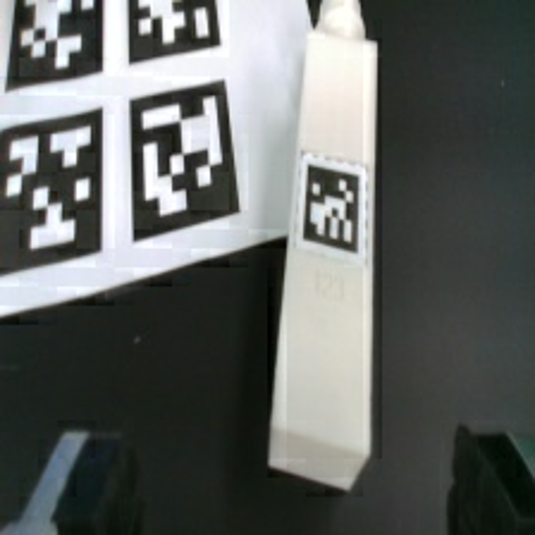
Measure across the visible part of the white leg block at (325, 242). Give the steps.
Physical size: about 3.1 cm
Endpoints: (287, 240), (373, 246)
Size in the image = sqrt((373 - 287)^2 + (246 - 240)^2) = 86 px
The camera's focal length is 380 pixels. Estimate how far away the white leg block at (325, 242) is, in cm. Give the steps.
Distance from the camera = focal length * physical size / size in the image = 380 * 3.1 / 86 = 13.7 cm
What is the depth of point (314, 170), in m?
0.144
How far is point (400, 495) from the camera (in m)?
0.138
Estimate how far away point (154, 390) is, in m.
0.148
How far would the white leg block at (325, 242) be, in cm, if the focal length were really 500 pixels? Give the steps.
Distance from the camera = focal length * physical size / size in the image = 500 * 3.1 / 86 = 18.0 cm
